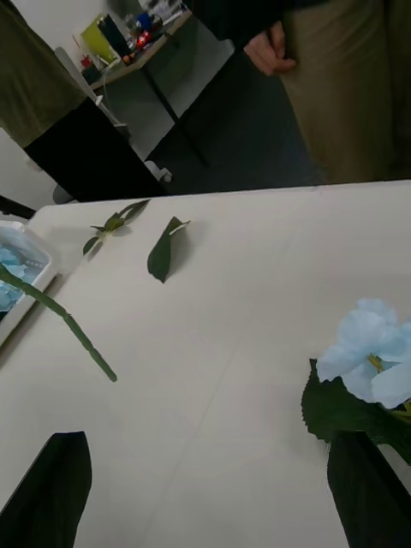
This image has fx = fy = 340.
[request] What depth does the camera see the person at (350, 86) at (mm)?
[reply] 589 mm
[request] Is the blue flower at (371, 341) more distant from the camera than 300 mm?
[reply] no
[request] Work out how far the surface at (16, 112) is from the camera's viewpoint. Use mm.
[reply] 1297 mm
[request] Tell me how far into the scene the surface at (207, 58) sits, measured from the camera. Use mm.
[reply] 2866 mm
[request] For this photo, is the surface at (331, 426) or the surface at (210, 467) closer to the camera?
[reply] the surface at (331, 426)
